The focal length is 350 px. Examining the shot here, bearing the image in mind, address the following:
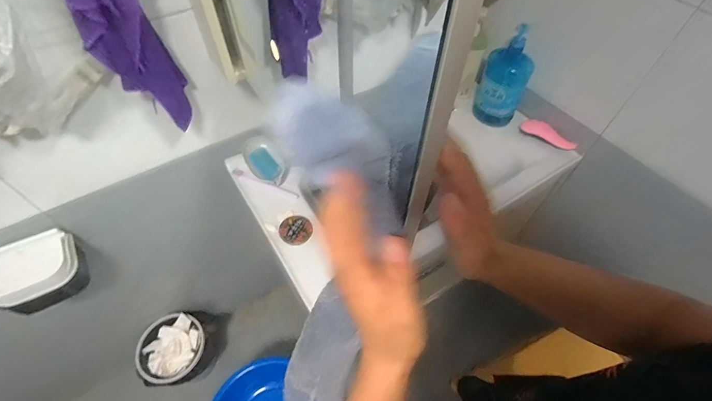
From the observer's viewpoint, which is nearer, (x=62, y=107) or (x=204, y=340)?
(x=62, y=107)

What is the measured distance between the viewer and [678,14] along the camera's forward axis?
64.2 cm

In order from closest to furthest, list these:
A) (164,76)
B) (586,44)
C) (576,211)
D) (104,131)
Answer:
1. (164,76)
2. (104,131)
3. (586,44)
4. (576,211)

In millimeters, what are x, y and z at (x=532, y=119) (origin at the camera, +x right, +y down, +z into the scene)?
(469, -213, 948)

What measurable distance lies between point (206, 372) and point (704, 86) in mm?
1523

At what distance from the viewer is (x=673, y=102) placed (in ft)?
2.34

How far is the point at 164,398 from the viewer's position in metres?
1.23

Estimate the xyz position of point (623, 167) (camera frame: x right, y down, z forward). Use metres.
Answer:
(0.640, -0.077, 0.857)

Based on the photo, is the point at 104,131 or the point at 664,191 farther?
the point at 664,191

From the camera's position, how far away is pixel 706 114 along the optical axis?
2.232 ft

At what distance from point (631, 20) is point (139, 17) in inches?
35.15

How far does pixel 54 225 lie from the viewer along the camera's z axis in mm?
733

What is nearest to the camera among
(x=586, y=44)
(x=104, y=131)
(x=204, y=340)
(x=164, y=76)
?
(x=164, y=76)

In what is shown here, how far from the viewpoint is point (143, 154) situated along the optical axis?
0.75 m

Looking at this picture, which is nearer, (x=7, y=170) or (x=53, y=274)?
(x=7, y=170)

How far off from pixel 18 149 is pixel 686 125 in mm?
1260

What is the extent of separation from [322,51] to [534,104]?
0.58 metres

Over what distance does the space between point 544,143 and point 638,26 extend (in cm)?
30.6

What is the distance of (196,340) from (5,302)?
1.876 feet

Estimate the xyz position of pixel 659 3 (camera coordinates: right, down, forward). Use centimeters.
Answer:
(55.6, -36.1, 66.3)

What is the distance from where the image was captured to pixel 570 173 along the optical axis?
0.93 m

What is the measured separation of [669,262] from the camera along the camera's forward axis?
0.84m

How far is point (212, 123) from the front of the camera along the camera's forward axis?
79.3 cm
